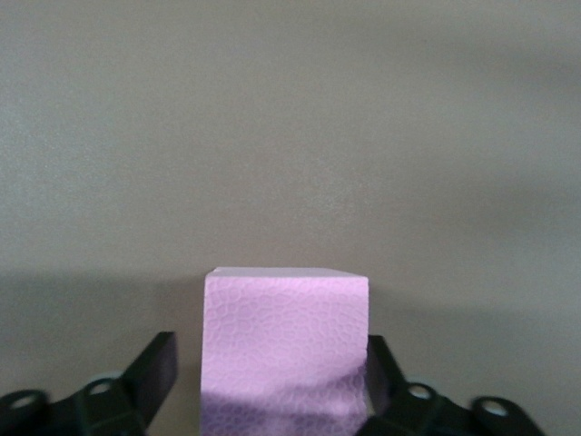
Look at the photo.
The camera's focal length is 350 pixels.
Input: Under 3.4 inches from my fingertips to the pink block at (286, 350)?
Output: Yes.
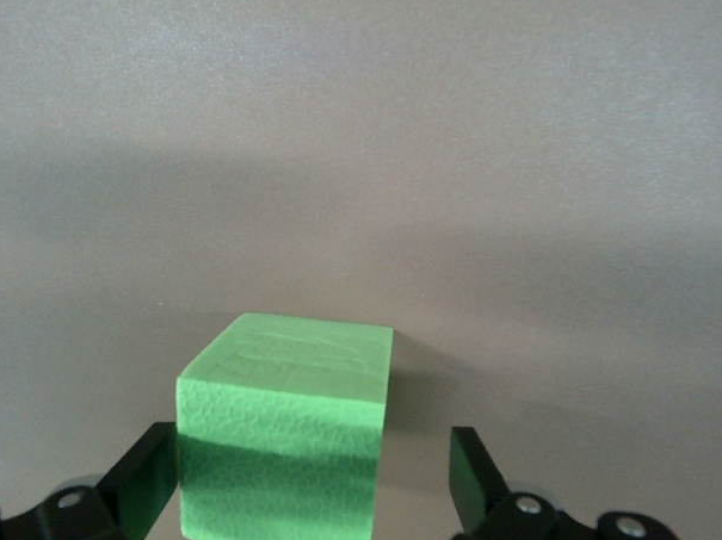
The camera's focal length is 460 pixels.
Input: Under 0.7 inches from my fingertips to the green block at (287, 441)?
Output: No.
